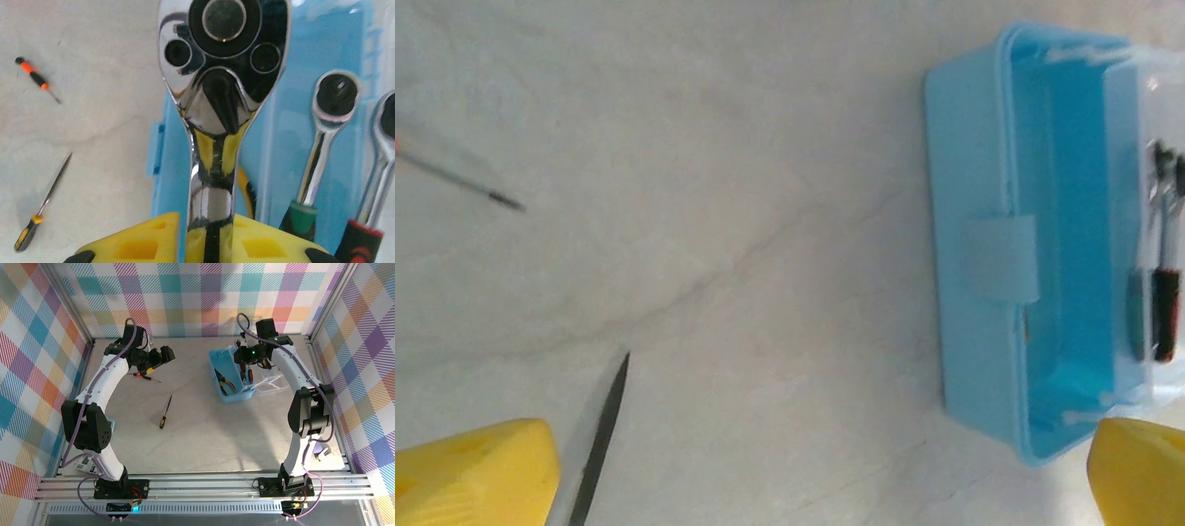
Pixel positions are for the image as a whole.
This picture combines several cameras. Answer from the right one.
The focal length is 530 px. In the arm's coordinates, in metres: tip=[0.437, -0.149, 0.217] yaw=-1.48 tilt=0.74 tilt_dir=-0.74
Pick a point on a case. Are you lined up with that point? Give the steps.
Case: pixel (1029, 260)
Where the gripper would land if lowered vertically: (594, 329)
Error right in the picture: about 0.209 m
Error up in the picture: about 0.031 m
Picture right, in the arm's axes = (cos(yaw), sin(yaw)) = (cos(-1.48), sin(-1.48)) = (0.091, -0.996)
Picture up, in the arm's axes = (-sin(yaw), cos(yaw)) = (0.996, 0.091)
Move = error right * picture right + error up * picture up = 0.209 * (0.091, -0.996) + 0.031 * (0.996, 0.091) = (0.050, -0.205) m
Target = tip + move = (0.437, -0.149) + (0.050, -0.205) = (0.487, -0.354) m
Distance to move = sqrt(0.050^2 + (-0.205)^2) = 0.211 m
Lined up (within 0.02 m)? 0.211 >= 0.02, so no
